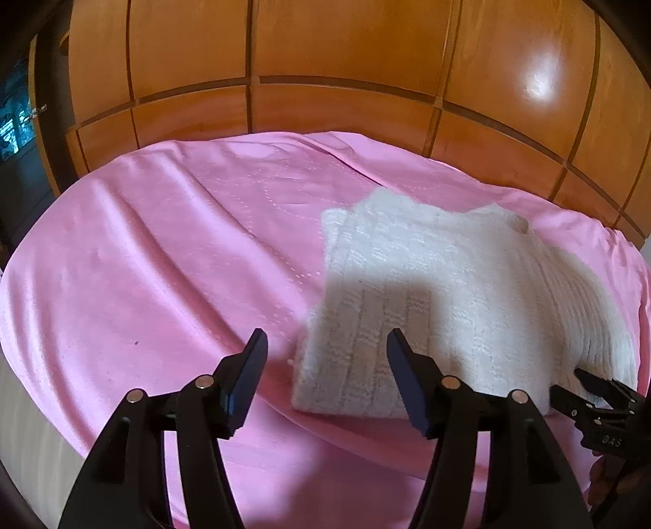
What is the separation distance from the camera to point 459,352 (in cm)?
15.0

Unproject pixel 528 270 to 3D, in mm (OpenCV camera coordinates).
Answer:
(214, 0, 200)

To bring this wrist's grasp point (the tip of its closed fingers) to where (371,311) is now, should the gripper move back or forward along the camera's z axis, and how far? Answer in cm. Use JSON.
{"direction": "forward", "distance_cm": 3.8}

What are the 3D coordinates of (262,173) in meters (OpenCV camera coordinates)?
(-0.091, -0.139, 0.327)

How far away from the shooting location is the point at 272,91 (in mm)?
408

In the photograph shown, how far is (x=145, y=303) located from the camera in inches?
6.82

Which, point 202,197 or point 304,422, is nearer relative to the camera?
point 304,422

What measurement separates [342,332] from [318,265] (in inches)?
3.39

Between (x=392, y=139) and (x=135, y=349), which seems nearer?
(x=135, y=349)

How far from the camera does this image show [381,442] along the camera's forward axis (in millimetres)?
126

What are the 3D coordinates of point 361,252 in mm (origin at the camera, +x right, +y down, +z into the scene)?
(29, -15, 204)

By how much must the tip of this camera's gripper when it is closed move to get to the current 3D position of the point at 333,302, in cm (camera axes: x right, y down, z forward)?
(0.5, -1.3, 4.1)

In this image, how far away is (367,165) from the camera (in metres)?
0.373

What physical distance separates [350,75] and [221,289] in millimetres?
452

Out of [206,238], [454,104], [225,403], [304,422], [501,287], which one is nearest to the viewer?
[225,403]

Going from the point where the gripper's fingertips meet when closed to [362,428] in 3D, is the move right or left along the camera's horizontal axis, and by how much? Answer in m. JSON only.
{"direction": "right", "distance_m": 0.023}

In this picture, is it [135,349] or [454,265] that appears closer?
[135,349]

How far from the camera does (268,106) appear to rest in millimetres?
431

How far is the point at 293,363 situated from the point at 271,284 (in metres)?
0.073

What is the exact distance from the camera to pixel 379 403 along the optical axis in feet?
0.423

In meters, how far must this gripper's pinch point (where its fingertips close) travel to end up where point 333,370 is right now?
0.027

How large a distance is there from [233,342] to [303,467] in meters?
0.099

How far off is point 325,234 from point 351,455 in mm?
192

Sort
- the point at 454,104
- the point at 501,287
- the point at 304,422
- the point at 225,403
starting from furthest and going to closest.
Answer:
the point at 454,104
the point at 501,287
the point at 304,422
the point at 225,403

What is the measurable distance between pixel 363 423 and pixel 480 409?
0.297 ft

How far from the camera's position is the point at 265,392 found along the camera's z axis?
14.1 centimetres

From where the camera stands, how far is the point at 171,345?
155 millimetres
